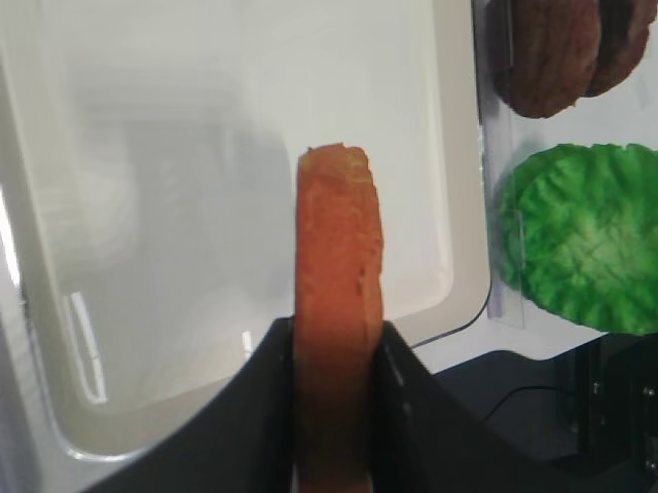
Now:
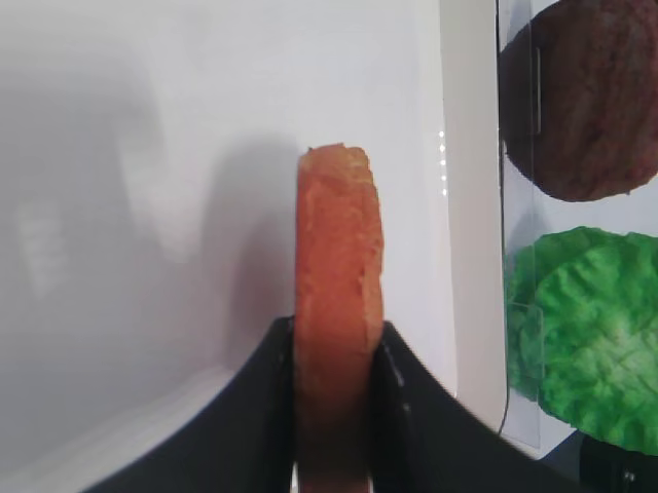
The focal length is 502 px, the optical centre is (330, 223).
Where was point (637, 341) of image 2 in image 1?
[602, 235]
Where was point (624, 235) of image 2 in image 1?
[590, 147]
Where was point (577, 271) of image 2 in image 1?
[550, 179]
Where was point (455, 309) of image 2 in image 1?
[451, 210]
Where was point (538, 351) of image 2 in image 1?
[520, 249]
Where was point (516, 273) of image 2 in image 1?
[507, 186]
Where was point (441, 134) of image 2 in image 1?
[434, 70]
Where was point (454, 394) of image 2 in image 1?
[452, 279]
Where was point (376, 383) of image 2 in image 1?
on the gripper
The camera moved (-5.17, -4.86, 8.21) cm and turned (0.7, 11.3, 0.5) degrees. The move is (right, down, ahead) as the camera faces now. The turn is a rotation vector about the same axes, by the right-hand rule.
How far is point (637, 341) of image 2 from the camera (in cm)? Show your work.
Match in image 1: (602, 235)
Lens distortion: small
Without the rotation = (602, 235) rotated by (-0.7, -11.3, -0.5) degrees = (485, 238)
Parallax in x = 485 − 637 = -152 px
Pixels from centre = 485 − 330 = 155 px
Depth = (focal length × move right − pixels from centre × move ahead) / parallax = (502 × (-5.17) − 155 × 8.21) / (-152) = (-2595.34 − 1272.55) / (-152) = -3867.89 / (-152) = 25.4 cm
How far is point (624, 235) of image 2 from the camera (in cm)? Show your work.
Match in image 1: (590, 147)
Lens distortion: small
Without the rotation = (590, 147) rotated by (-0.7, -11.3, -0.5) degrees = (474, 157)
Parallax in x = 474 − 624 = -150 px
Pixels from centre = 474 − 330 = 144 px
Depth = (focal length × move right − pixels from centre × move ahead) / parallax = (502 × (-5.17) − 144 × 8.21) / (-150) = (-2595.34 − 1182.24) / (-150) = -3777.58 / (-150) = 25.2 cm
